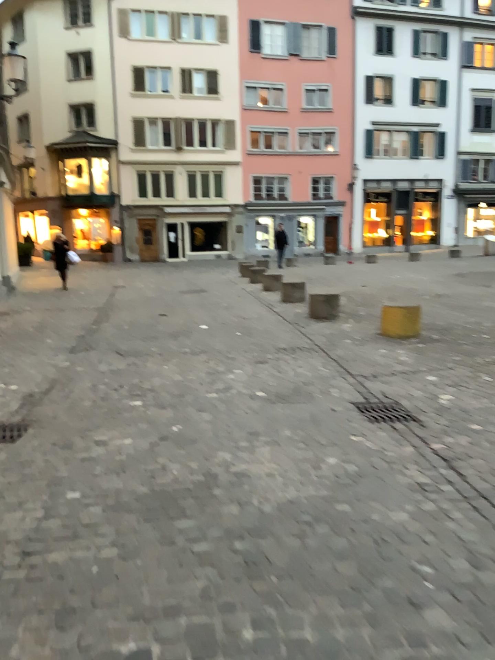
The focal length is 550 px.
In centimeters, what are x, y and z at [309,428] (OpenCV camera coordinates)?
(45, 76, 396)

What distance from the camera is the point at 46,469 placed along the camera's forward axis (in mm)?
3348

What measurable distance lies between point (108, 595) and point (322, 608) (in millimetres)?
801

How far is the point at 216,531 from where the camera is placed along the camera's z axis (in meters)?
2.52

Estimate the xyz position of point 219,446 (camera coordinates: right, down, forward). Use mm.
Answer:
(-179, 809, 3607)

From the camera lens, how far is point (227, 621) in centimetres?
190

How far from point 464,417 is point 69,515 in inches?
114

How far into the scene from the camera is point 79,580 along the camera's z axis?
2189 millimetres

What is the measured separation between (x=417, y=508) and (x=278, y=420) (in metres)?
1.54

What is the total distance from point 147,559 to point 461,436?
7.89 ft

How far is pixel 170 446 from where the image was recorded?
11.9ft

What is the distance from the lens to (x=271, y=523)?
2572 mm

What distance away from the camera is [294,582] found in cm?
211

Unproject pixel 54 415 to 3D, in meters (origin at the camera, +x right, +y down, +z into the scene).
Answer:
(-1.56, 0.75, 4.47)

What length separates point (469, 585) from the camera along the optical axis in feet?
6.90

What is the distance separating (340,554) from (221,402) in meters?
2.40

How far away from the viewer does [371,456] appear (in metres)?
3.43
